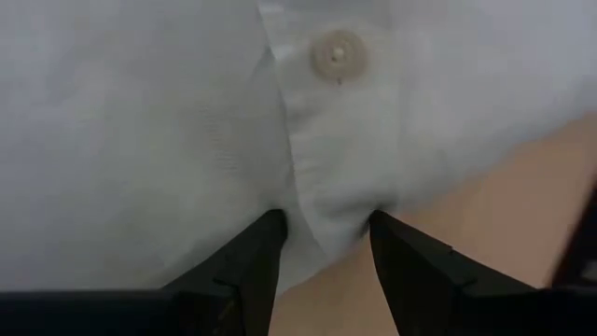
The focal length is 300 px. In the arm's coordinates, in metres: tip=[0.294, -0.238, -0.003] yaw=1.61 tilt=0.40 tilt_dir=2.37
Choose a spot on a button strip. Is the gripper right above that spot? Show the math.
Button strip: pixel (326, 140)
Spot straight below the gripper: (328, 223)
Offset right in the picture: about -0.001 m
Offset up in the picture: about 0.030 m
Picture right, in the arm's axes = (cos(yaw), sin(yaw)) = (cos(1.61), sin(1.61)) = (-0.039, 0.999)
Picture up, in the arm's axes = (-sin(yaw), cos(yaw)) = (-0.999, -0.039)
Move = offset right * picture right + offset up * picture up = -0.001 * (-0.039, 0.999) + 0.030 * (-0.999, -0.039) = (-0.030, -0.002) m
New position = tip + move = (0.294, -0.238) + (-0.030, -0.002) = (0.264, -0.240) m
Length of the move = sqrt((-0.030)^2 + (-0.002)^2) = 0.030 m
Lined up (within 0.02 m)? 0.030 >= 0.02, so no
